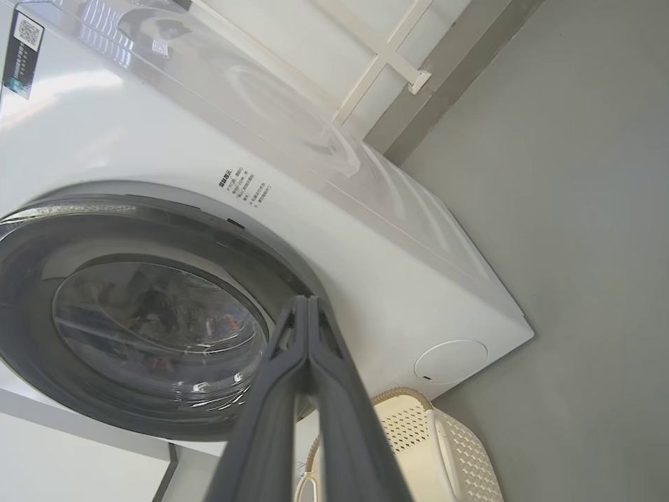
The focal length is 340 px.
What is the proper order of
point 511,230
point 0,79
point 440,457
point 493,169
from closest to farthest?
1. point 0,79
2. point 440,457
3. point 511,230
4. point 493,169

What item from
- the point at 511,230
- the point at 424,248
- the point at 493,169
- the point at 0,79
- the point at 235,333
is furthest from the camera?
the point at 493,169

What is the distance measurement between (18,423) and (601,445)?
1706 millimetres

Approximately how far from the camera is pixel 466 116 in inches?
36.68

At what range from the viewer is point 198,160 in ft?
1.009

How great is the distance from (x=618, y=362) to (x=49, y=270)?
2.162ft

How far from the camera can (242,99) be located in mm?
397

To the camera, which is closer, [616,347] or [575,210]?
[616,347]

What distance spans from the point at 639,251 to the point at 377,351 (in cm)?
35.3

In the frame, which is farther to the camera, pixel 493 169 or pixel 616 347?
pixel 493 169

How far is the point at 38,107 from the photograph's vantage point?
0.869ft

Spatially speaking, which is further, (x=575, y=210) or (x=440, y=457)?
(x=575, y=210)

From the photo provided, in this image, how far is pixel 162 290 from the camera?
0.448 meters

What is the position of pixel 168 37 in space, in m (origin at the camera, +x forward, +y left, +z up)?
(0.391, 0.201, 0.262)

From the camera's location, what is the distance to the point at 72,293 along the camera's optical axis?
1.305ft

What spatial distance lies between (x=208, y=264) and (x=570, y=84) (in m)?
0.764

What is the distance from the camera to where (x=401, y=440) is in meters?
0.542

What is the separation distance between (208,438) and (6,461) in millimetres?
1286

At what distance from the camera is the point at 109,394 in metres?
0.493

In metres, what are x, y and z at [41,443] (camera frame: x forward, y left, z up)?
(1.163, 1.123, -0.744)

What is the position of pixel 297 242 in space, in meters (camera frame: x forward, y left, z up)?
(0.368, 0.039, 0.009)

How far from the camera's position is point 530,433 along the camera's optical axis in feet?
1.489

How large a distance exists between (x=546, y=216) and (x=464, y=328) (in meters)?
0.272
